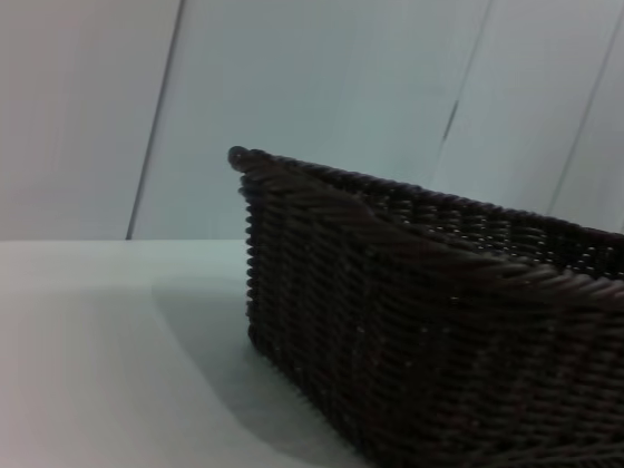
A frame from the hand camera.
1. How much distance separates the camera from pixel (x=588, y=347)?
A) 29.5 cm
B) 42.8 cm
A)
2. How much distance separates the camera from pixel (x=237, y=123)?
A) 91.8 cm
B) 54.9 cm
B)
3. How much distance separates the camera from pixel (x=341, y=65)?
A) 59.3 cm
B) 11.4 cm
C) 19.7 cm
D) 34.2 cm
A)
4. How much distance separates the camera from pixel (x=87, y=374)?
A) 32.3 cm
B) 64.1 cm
A)
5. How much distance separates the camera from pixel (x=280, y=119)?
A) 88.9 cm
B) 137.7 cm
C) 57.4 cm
C)
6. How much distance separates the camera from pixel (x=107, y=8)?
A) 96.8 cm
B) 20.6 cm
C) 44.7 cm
C)
